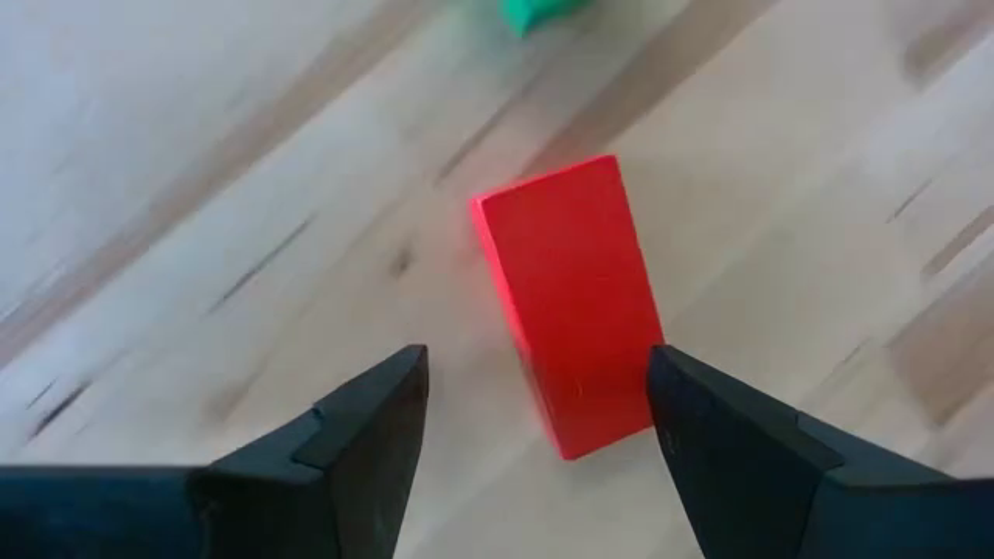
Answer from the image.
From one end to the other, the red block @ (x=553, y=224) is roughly 0.057 meters.
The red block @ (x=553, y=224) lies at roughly 0.097 meters from the camera.
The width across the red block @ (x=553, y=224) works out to 0.029 meters.
